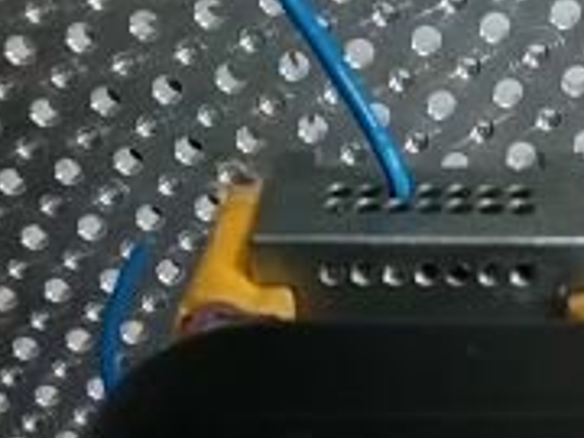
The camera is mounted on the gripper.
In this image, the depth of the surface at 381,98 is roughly 287 mm.
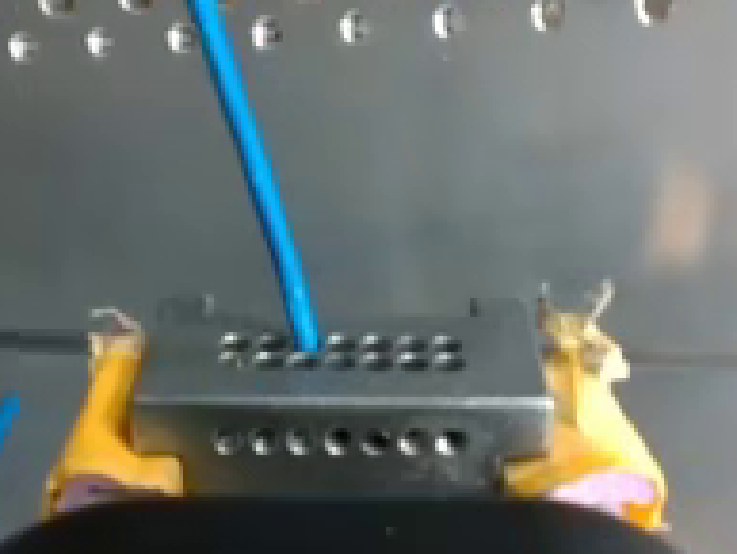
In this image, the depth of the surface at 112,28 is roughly 257 mm.
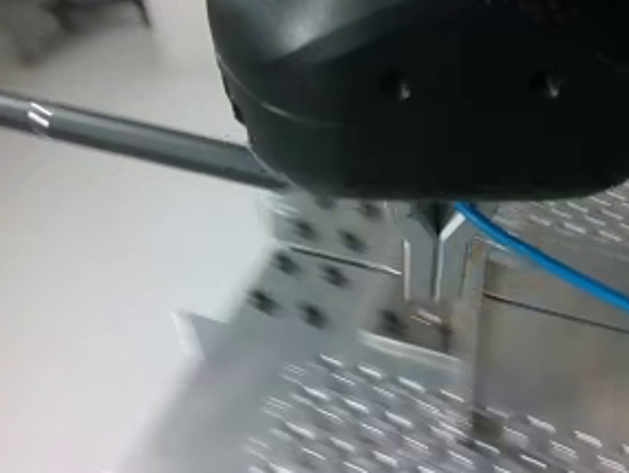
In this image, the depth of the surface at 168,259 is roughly 1484 mm.
